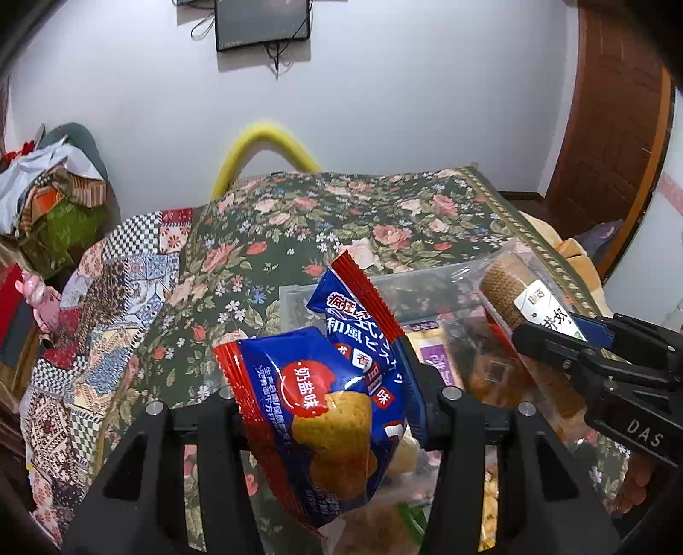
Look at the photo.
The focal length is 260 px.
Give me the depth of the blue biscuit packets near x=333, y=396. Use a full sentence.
Seen from the camera, the blue biscuit packets near x=333, y=396 lies at a depth of 7.1 cm.

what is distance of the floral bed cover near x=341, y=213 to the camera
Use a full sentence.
The floral bed cover near x=341, y=213 is at a depth of 42.2 cm.

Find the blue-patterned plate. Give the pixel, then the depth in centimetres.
This photo doesn't show any blue-patterned plate.

